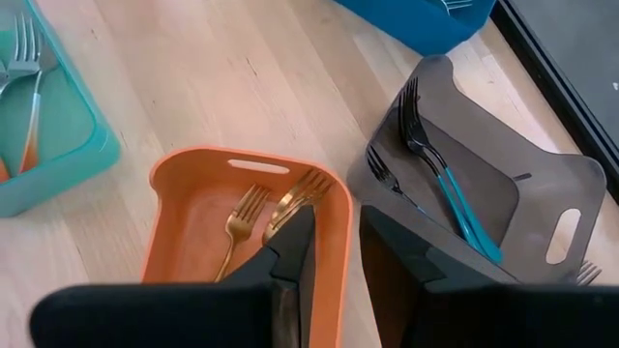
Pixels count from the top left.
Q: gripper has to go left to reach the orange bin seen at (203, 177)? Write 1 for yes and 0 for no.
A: 1
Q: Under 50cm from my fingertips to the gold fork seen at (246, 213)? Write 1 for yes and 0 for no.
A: 1
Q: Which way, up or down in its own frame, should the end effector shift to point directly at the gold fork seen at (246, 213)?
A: down
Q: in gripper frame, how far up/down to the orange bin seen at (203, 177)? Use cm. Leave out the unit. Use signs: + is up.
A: -4.1
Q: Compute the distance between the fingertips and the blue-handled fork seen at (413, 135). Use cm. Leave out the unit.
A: 23.7
